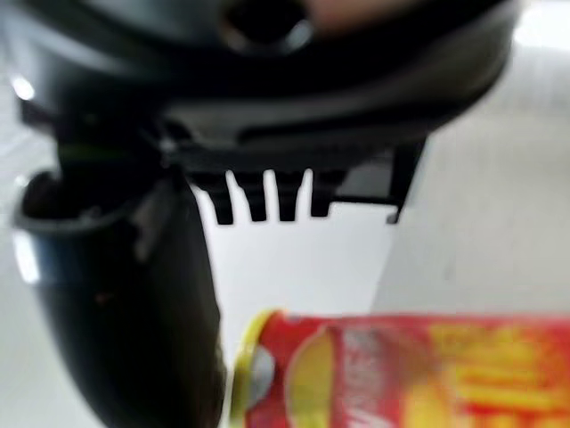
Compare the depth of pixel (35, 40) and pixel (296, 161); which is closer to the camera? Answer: Pixel (35, 40).
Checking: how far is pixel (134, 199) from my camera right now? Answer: 6.3 cm.
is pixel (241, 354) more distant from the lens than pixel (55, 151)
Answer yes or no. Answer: Yes.
